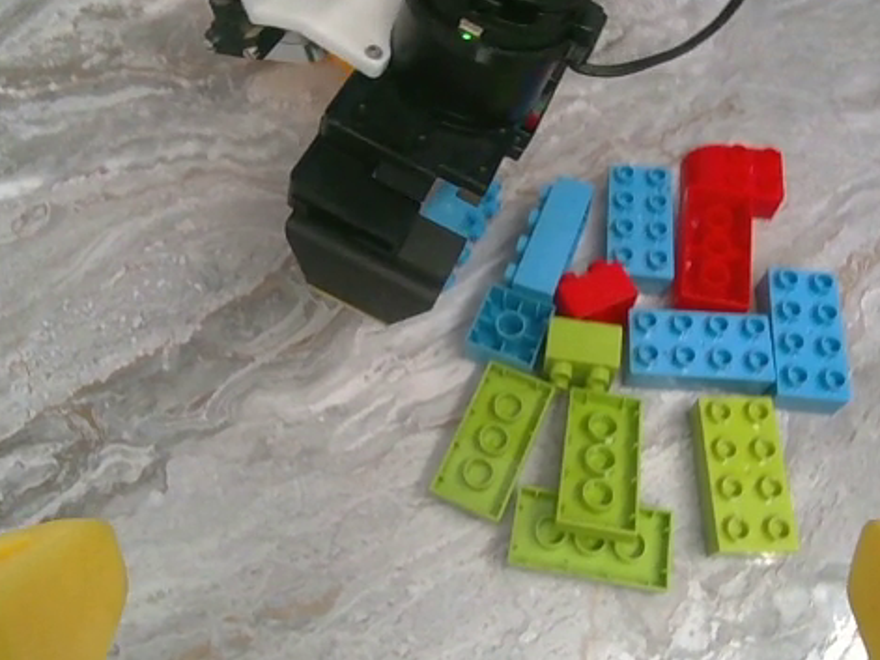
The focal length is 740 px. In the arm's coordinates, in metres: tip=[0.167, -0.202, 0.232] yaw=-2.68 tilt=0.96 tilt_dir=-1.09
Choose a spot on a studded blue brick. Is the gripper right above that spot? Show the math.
Studded blue brick: pixel (804, 303)
Where the gripper would land: (495, 656)
Offset right in the image ≈ 0.142 m
Offset up in the image ≈ 0.145 m
Image right, in the arm's axes = (cos(yaw), sin(yaw)) = (cos(-2.68), sin(-2.68)) = (-0.895, -0.445)
Image up, in the arm's axes = (-sin(yaw), cos(yaw)) = (0.445, -0.895)
Move = offset right × image right + offset up × image up = 0.142 × (-0.895, -0.445) + 0.145 × (0.445, -0.895) = (-0.063, -0.193) m
Target = tip + move = (0.167, -0.202) + (-0.063, -0.193) = (0.104, -0.395) m
Length of the move = √((-0.063)² + (-0.193)²) = 0.203 m
Lined up (within 0.02 m)? 0.203 ≥ 0.02, so no
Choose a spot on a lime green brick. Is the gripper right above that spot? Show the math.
Lime green brick: pixel (750, 518)
Where the gripper would land: (495, 656)
Offset right in the image ≈ 0.101 m
Offset up in the image ≈ 0.049 m
Image right, in the arm's axes = (cos(yaw), sin(yaw)) = (cos(-2.68), sin(-2.68)) = (-0.895, -0.445)
Image up, in the arm's axes = (-sin(yaw), cos(yaw)) = (0.445, -0.895)
Move = offset right × image right + offset up × image up = 0.101 × (-0.895, -0.445) + 0.049 × (0.445, -0.895) = (-0.069, -0.089) m
Target = tip + move = (0.167, -0.202) + (-0.069, -0.089) = (0.098, -0.291) m
Length of the move = √((-0.069)² + (-0.089)²) = 0.113 m
Lined up (within 0.02 m)? 0.113 ≥ 0.02, so no
